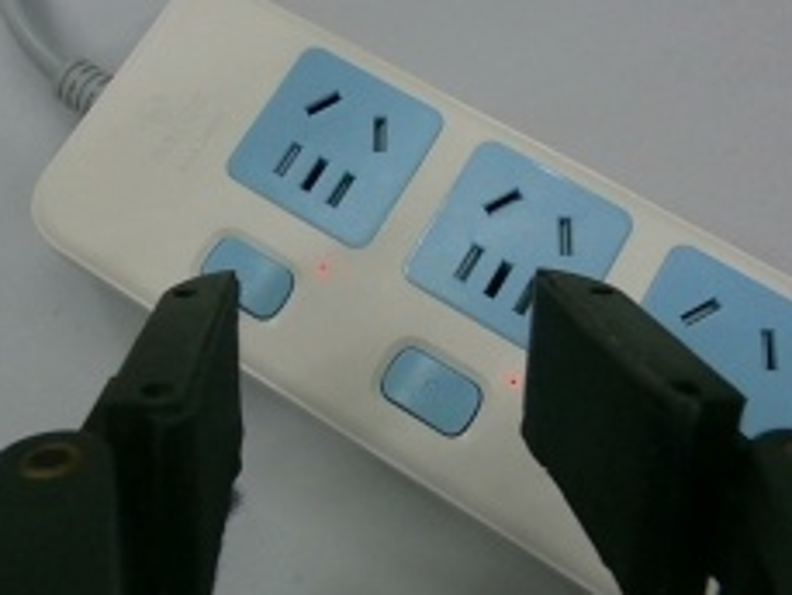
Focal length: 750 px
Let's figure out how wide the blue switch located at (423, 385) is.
0.011 m

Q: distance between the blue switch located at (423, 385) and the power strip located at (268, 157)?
0.055 m

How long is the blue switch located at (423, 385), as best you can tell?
0.017 m

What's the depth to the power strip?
0.153 m

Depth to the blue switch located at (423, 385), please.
0.140 m

